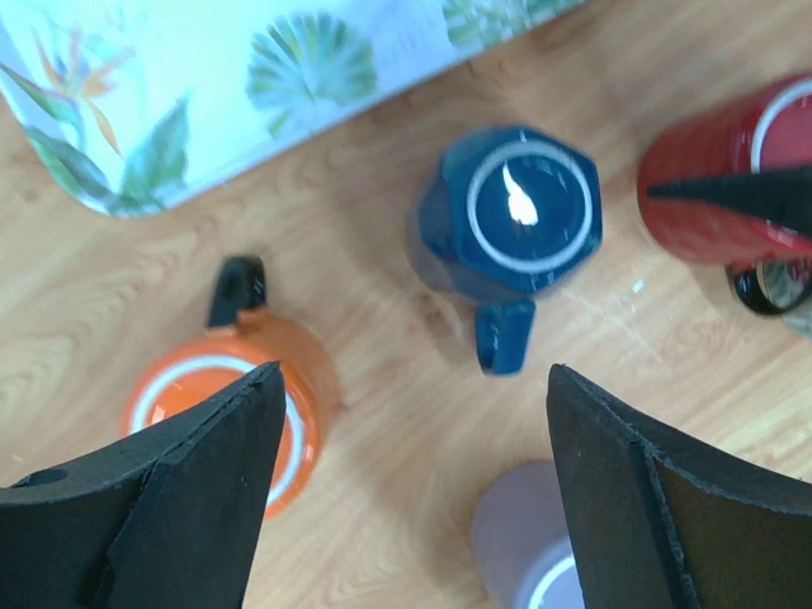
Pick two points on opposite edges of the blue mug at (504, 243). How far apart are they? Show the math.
Actual size ≈ 6.2 cm
Edge pixels: (426, 194), (559, 279)
Size in pixels = √((559 − 426)² + (279 − 194)²) = 158 px
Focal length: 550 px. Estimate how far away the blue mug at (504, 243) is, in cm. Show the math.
Distance from the camera = focal length × actual size / size in pixels = 550 × 6.2 / 158 = 21.6 cm
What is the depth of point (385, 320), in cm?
31.2
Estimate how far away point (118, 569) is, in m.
0.066
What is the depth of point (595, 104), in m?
0.314
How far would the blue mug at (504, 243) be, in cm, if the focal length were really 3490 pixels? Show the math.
Distance from the camera = focal length × actual size / size in pixels = 3490 × 6.2 / 158 = 136.9 cm
